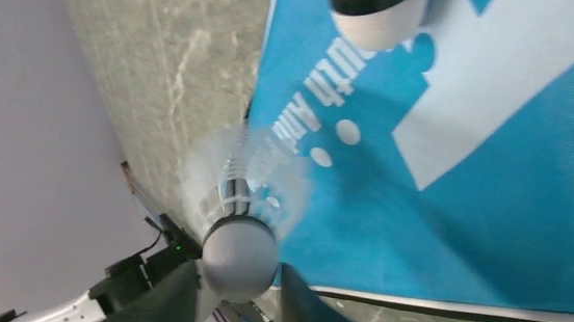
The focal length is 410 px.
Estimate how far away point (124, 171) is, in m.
0.83
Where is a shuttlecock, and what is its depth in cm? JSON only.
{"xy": [380, 9], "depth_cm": 10.6}
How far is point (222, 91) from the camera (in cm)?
30.3
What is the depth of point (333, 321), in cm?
9.0
